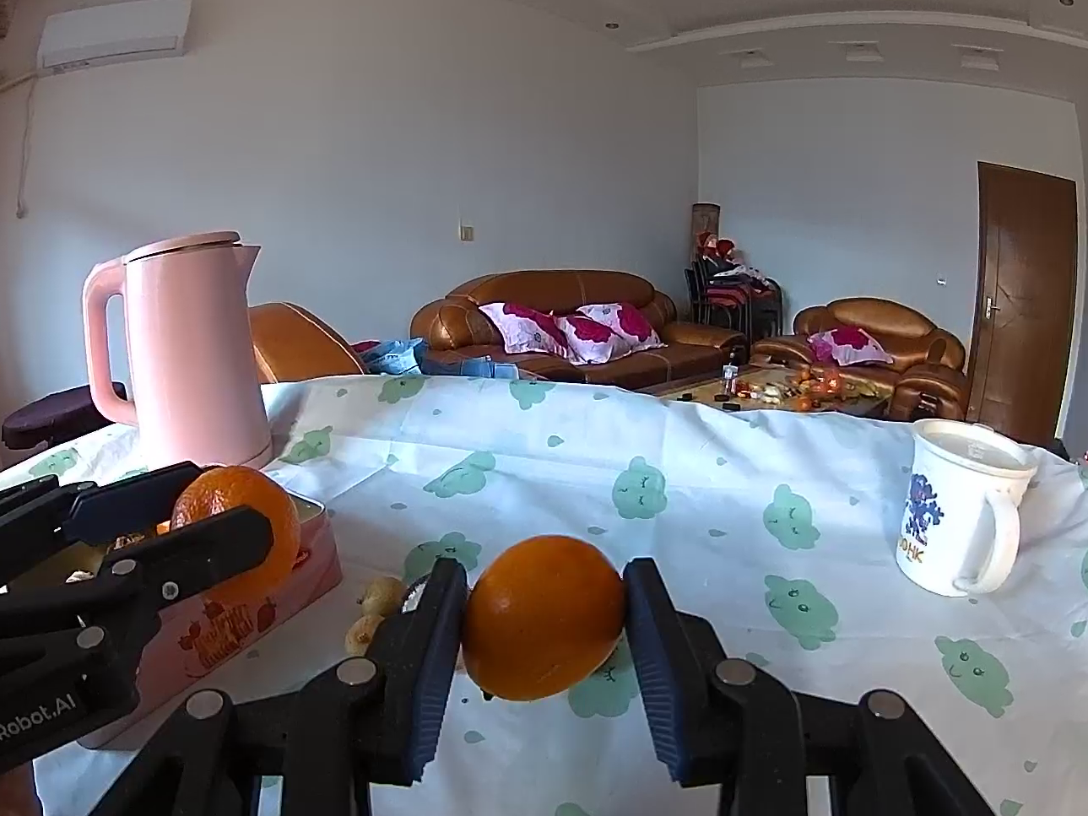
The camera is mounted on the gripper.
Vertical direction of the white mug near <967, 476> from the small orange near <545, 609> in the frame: up
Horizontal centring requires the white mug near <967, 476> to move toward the left.
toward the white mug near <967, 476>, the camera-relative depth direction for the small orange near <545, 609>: farther
